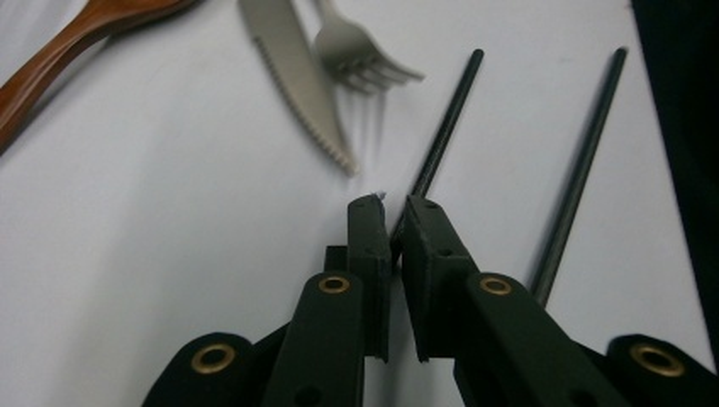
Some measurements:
- Estimate depth: the surface at (x=222, y=72). Give it in mm. Number only.
= 143
- What distance separates the surface at (x=580, y=304) from the camera (mm)? Number only.
= 114
- Determine the distance from the surface at (x=451, y=31) to the surface at (x=251, y=122). Give it in mm. Number only.
= 90
- What's the depth of the surface at (x=207, y=168) in this frame (mm)? Number only.
= 129
- what is distance of the surface at (x=451, y=31) to the camera
Give it in mm. Number only.
= 152
- How far does the camera sit from the surface at (x=436, y=209) (mm)? Number only.
= 92
